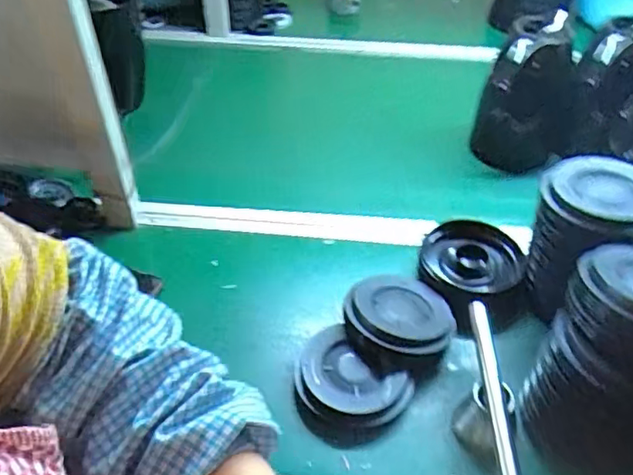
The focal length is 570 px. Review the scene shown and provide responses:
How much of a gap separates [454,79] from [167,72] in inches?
23.31

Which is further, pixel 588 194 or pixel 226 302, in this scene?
pixel 226 302

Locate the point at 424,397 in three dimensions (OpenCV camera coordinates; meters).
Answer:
(0.112, 0.166, 0.592)

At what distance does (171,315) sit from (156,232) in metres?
0.39

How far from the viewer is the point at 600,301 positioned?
507 mm

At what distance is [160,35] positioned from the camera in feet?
3.87

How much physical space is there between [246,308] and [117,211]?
239mm

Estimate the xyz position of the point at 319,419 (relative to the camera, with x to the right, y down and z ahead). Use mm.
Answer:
(3, 184, 577)

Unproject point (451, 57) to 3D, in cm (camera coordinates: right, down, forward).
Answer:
(25.6, -34.2, 108.5)

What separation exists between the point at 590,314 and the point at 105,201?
1.963 ft

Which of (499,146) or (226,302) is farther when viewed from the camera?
(499,146)

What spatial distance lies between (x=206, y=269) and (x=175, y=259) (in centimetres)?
4.5

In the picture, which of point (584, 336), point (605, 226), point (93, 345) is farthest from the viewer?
point (605, 226)

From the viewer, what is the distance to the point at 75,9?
1.911 ft

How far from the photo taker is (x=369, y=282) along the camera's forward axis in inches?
26.21

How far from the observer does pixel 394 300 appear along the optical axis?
2.117ft

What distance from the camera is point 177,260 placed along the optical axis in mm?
729

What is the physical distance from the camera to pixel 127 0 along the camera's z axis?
0.86 meters

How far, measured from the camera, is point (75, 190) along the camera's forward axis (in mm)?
784

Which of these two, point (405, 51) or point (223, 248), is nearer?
point (223, 248)

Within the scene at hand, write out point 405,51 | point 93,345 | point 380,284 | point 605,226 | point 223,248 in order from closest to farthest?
point 93,345
point 605,226
point 380,284
point 223,248
point 405,51

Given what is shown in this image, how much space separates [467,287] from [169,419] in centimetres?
44.5

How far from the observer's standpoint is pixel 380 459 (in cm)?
54.8
